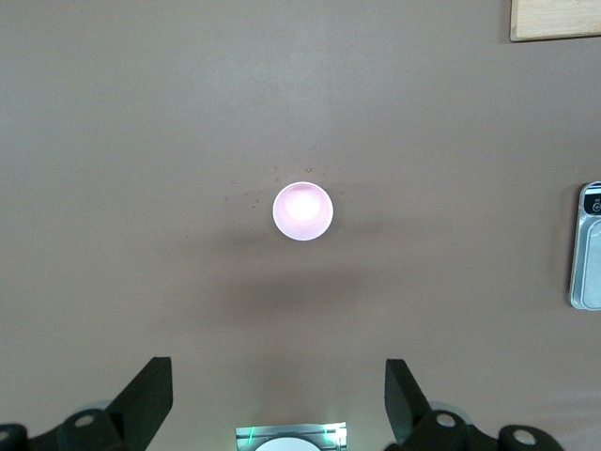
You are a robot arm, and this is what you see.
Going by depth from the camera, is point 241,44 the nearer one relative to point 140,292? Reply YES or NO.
YES.

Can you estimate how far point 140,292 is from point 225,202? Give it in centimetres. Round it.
20

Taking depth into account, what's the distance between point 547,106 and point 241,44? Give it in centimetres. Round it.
44

